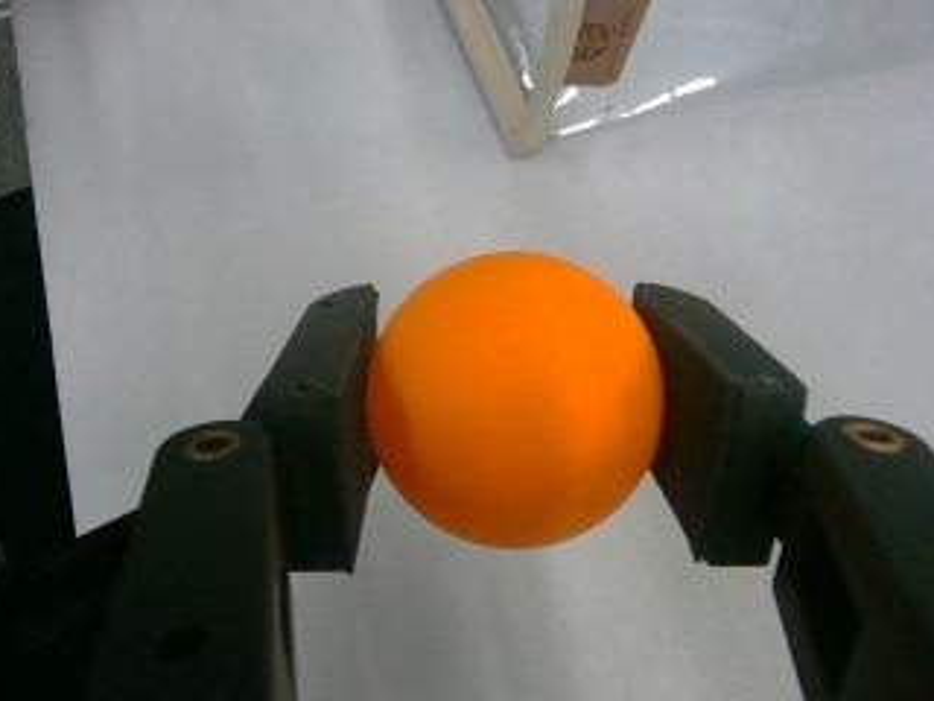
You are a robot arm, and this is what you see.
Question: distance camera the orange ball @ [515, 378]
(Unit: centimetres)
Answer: About 8.4 cm.

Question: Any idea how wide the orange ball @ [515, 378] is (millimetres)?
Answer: About 42 mm.

